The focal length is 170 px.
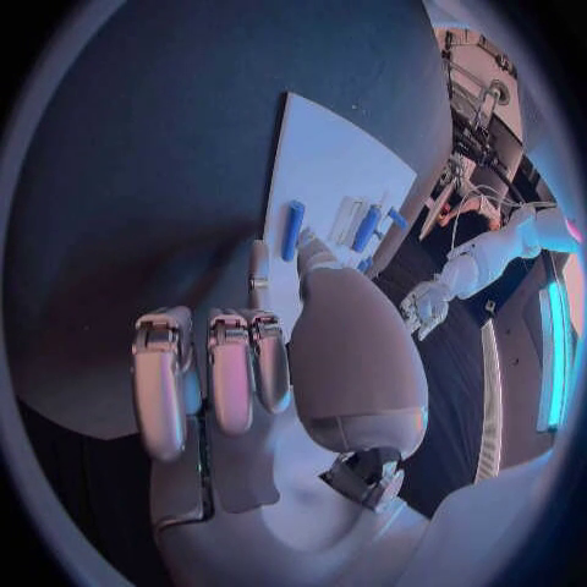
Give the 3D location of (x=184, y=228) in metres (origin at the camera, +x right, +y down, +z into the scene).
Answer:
(-0.069, -0.034, 0.092)

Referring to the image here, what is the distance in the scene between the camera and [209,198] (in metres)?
0.092

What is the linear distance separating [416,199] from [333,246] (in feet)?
1.363

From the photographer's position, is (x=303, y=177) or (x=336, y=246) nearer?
(x=303, y=177)

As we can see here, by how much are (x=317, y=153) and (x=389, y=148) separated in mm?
136

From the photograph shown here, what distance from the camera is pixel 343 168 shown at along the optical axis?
0.142m

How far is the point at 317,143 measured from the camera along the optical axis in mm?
109

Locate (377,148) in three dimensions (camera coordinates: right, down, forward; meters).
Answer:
(0.105, -0.138, 0.151)

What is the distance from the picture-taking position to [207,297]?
141 mm

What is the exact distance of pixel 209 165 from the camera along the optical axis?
79 millimetres

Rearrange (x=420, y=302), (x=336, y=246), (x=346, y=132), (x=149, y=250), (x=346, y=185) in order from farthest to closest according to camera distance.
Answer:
(x=420, y=302) → (x=336, y=246) → (x=346, y=185) → (x=346, y=132) → (x=149, y=250)

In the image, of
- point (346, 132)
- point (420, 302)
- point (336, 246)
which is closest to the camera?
point (346, 132)

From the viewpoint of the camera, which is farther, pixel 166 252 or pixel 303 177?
pixel 303 177

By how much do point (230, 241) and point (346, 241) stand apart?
16.5 centimetres

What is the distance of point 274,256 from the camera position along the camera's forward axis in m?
0.166

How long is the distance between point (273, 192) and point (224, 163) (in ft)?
0.141

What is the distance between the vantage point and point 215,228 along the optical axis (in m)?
0.108

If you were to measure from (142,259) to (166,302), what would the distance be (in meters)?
0.040

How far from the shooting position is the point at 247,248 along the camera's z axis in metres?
0.140

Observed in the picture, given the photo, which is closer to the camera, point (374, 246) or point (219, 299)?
point (219, 299)

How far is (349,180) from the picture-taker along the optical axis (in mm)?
160

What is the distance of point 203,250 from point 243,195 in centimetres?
4.4

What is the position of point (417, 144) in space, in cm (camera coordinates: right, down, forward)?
(23.5, -21.7, 19.8)
